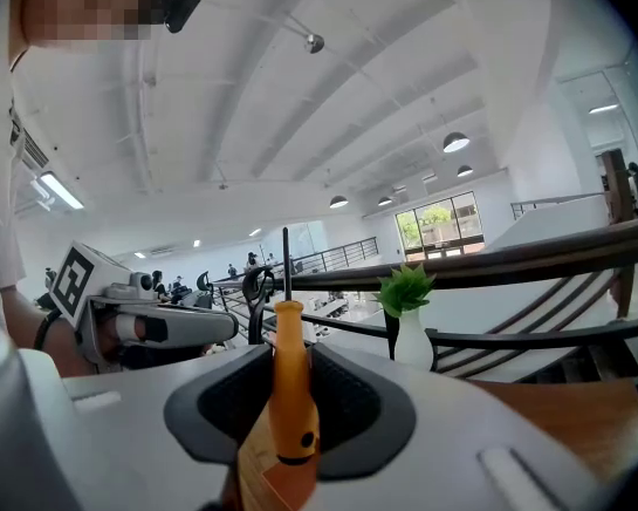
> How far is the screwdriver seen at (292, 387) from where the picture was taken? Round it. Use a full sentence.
The estimated depth of the screwdriver seen at (292, 387) from the camera is 0.1 m.
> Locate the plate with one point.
I can't answer that: there isn't a plate in the photo.
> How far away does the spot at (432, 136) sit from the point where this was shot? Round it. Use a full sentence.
The distance between the lens and the spot at (432, 136) is 4.2 m.
